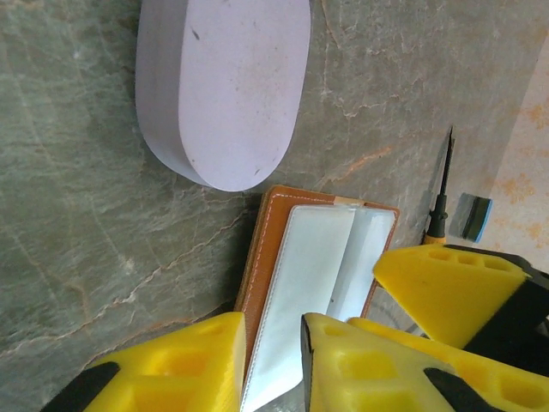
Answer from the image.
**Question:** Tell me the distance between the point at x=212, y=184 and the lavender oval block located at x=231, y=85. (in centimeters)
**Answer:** About 2.3cm

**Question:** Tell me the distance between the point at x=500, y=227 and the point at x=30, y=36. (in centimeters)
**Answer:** About 77.8cm

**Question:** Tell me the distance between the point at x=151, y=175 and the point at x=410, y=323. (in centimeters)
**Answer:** About 41.4cm

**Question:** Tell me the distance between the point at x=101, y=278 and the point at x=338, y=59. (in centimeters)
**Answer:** About 12.4cm

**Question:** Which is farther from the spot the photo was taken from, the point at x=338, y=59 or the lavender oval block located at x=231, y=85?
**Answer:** The point at x=338, y=59

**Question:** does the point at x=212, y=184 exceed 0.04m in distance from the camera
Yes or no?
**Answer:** Yes

